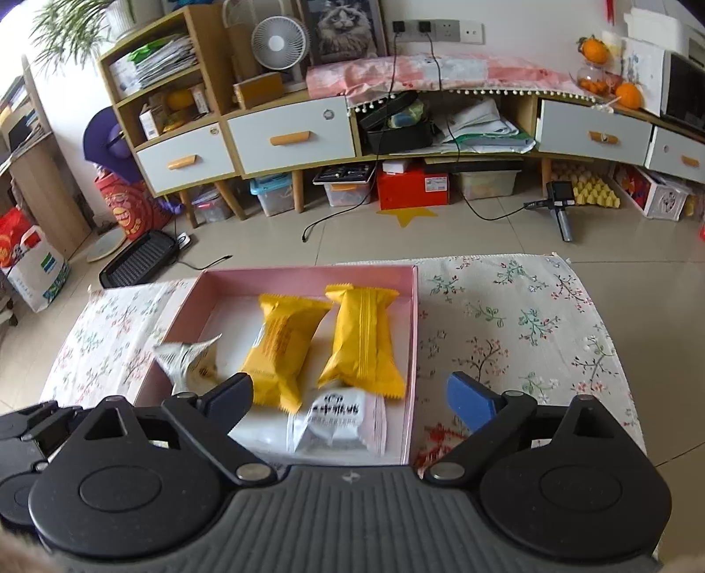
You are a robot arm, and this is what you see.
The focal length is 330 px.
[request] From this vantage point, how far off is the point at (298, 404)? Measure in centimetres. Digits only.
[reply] 25.4
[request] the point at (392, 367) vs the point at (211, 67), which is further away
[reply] point at (211, 67)
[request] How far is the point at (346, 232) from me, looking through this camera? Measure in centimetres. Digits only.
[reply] 96.9
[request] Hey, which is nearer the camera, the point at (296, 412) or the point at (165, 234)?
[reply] point at (296, 412)
